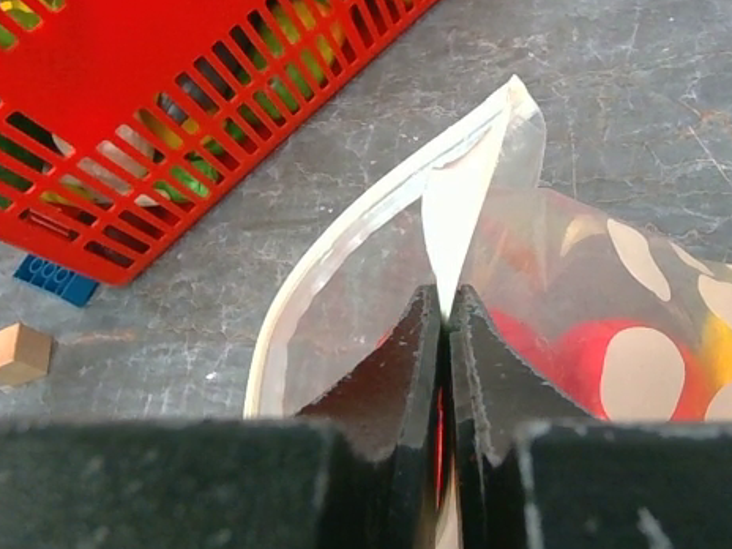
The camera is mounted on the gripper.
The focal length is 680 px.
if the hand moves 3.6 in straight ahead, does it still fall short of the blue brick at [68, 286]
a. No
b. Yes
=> b
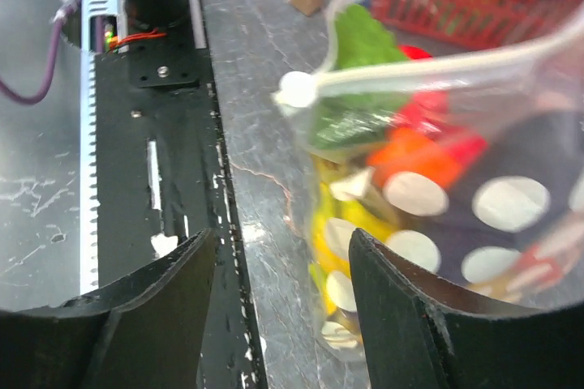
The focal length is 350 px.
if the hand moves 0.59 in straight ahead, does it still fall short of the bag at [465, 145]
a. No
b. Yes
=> b
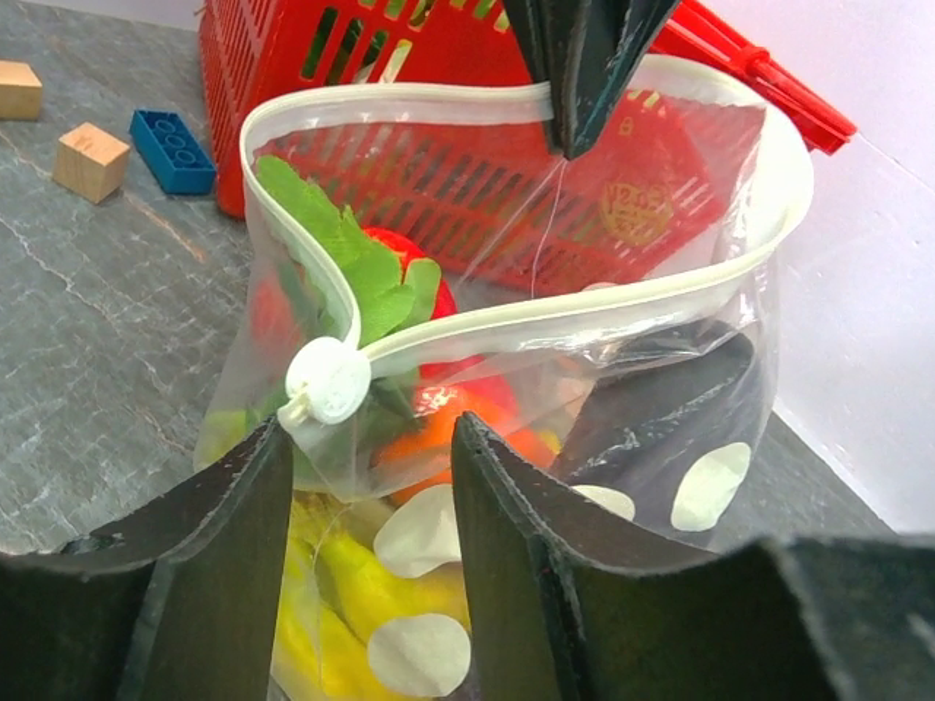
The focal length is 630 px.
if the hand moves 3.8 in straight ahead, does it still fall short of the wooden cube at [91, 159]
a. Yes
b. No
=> a
